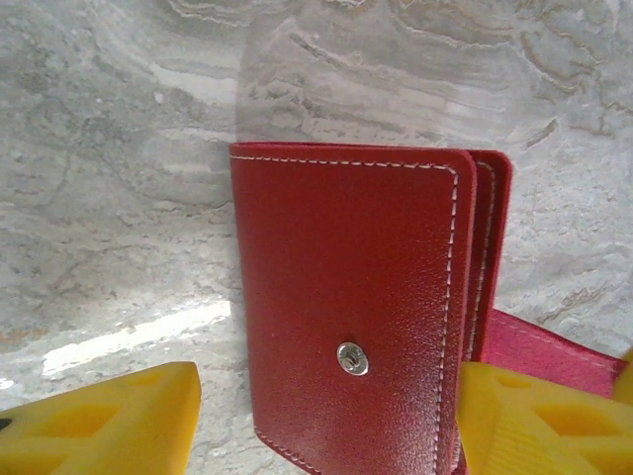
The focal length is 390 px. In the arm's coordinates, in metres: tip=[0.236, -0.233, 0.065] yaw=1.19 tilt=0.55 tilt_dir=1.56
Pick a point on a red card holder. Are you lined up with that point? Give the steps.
Red card holder: at (363, 254)
Where the gripper would land: (280, 334)
Error right in the image ≈ 0.012 m
Error up in the image ≈ 0.029 m
Image right, in the arm's axes = (cos(yaw), sin(yaw)) = (cos(1.19), sin(1.19)) = (0.372, 0.928)
Image up, in the arm's axes = (-sin(yaw), cos(yaw)) = (-0.928, 0.372)
Move = error right × image right + error up × image up = 0.012 × (0.372, 0.928) + 0.029 × (-0.928, 0.372) = (-0.022, 0.022) m
New position = tip + move = (0.236, -0.233) + (-0.022, 0.022) = (0.214, -0.211) m
Distance to move = √((-0.022)² + 0.022²) = 0.031 m
Lined up (within 0.02 m)? 0.031 ≥ 0.02, so no
